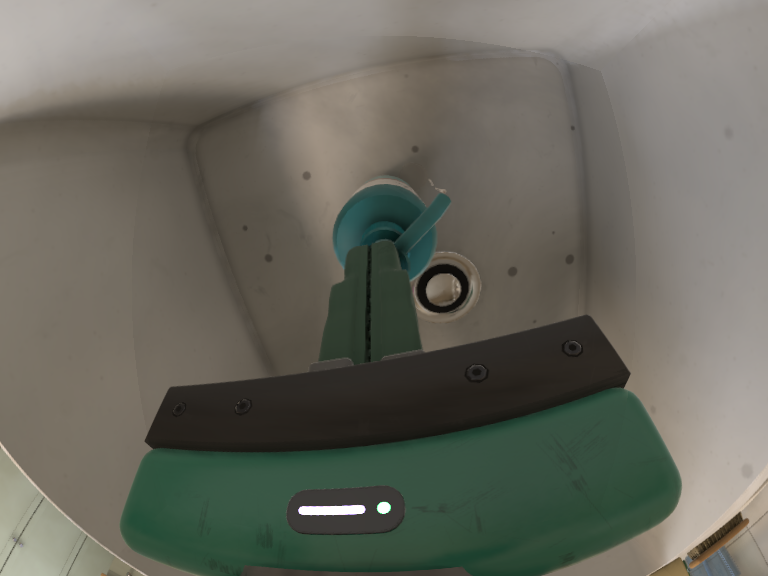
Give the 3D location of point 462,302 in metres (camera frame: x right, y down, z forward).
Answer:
(0.093, 0.017, 0.371)

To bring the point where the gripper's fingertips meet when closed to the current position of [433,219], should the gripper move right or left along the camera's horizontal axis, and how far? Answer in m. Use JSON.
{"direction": "right", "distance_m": 0.027}

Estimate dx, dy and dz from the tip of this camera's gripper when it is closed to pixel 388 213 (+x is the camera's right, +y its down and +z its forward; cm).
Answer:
(0.7, -3.2, 3.7)

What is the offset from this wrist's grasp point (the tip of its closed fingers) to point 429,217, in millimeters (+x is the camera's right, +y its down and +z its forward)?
(26, -20, -7)

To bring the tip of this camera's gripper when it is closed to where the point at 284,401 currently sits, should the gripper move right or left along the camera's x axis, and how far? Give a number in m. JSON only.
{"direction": "left", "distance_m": 0.017}

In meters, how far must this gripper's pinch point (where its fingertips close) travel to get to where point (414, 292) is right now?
0.218

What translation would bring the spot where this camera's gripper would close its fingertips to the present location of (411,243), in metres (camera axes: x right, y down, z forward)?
(0.017, -0.009, -0.001)

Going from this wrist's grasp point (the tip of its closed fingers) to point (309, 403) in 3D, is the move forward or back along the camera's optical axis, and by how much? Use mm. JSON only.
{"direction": "back", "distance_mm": 91}

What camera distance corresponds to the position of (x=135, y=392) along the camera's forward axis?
0.634ft

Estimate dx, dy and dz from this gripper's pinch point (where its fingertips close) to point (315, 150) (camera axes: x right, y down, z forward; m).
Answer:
(-0.066, -0.129, 0.153)

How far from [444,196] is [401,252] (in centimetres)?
3.4

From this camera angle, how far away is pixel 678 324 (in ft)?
0.653

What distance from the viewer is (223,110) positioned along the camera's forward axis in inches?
10.68

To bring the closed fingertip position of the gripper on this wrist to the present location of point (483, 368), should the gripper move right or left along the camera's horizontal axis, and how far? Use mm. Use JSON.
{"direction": "right", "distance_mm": 24}

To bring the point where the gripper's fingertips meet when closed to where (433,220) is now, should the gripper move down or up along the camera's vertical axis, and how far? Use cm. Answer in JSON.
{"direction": "up", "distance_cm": 1.9}

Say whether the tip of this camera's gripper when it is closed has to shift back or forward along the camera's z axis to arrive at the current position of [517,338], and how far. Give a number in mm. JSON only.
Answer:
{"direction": "back", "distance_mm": 89}

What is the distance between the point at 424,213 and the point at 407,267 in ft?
0.090

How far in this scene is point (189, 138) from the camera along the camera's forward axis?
28.9 centimetres

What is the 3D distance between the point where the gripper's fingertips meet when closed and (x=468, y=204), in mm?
212
